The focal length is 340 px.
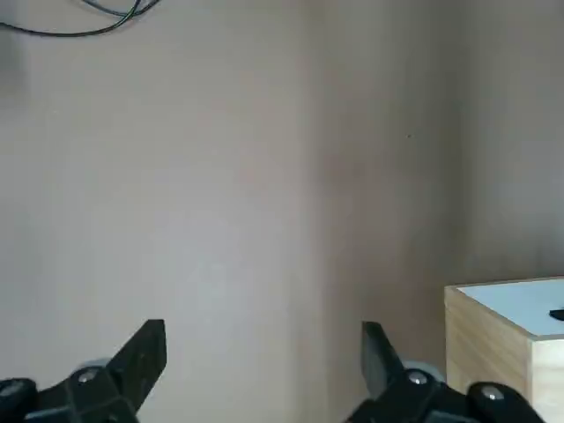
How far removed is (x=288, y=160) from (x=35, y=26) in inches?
17.93

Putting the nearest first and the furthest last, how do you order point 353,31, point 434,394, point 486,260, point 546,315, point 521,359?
1. point 434,394
2. point 521,359
3. point 546,315
4. point 353,31
5. point 486,260

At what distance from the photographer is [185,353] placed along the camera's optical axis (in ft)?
1.970

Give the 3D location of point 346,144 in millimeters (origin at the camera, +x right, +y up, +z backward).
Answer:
(104, 118, -565)

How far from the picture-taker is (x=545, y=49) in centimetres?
55.1

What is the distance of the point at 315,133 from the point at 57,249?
1.576 ft

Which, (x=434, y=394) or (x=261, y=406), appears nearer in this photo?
(x=434, y=394)

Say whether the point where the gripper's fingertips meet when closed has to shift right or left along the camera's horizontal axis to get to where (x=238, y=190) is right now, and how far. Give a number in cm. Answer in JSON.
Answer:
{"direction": "left", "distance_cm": 6.7}

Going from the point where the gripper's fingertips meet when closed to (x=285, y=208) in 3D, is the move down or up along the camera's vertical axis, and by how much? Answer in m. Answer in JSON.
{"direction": "up", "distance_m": 0.064}

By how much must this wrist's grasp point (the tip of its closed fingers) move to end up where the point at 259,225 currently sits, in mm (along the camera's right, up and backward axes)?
(-32, 36, -422)

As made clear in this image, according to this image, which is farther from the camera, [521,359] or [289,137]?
[289,137]

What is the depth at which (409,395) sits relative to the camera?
3.51 inches

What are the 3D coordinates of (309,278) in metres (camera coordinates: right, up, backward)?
(0.045, -0.107, -0.588)

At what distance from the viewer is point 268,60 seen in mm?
550

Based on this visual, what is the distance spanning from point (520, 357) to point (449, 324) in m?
0.178

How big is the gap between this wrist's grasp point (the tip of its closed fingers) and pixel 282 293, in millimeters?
442

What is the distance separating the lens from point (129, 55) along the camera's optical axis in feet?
1.795

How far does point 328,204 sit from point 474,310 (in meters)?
0.274

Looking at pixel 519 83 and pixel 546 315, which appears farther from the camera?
pixel 519 83

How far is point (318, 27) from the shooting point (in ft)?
1.787

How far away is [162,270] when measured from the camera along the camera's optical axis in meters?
0.584

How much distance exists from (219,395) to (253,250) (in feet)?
0.890

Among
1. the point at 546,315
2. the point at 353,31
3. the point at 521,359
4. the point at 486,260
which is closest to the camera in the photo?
the point at 521,359

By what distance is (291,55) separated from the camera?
54.9 centimetres

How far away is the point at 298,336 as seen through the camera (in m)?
0.599

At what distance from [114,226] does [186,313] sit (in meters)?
0.193

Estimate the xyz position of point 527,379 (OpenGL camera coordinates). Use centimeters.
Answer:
(28.7, -19.2, -39.9)
